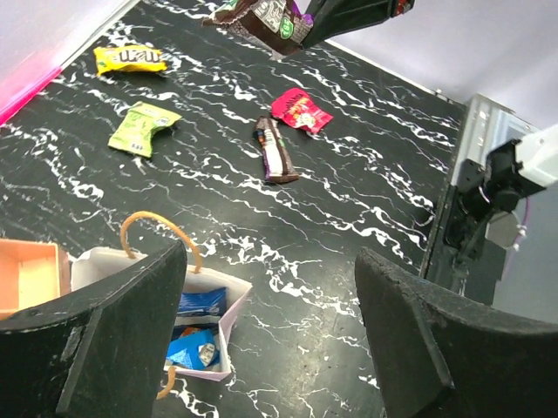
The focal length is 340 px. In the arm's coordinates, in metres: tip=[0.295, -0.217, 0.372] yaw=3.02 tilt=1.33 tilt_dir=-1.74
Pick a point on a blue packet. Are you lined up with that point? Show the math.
Blue packet: at (194, 352)
Where the gripper would land, going straight down: (234, 313)
Error right in the image ≈ -0.031 m
Error up in the image ≈ -0.026 m
Image right, in the arm's axes = (cos(yaw), sin(yaw)) = (cos(3.02), sin(3.02)) = (-0.993, 0.121)
Image up, in the arm's axes = (-sin(yaw), cos(yaw)) = (-0.121, -0.993)
Move = error right × image right + error up × image up = -0.031 × (-0.993, 0.121) + (-0.026) × (-0.121, -0.993) = (0.034, 0.022) m
Target = tip + move = (0.295, -0.217) + (0.034, 0.022) = (0.329, -0.195) m
Distance to move = √(0.034² + 0.022²) = 0.040 m
Lined up (within 0.02 m)? 0.040 ≥ 0.02, so no
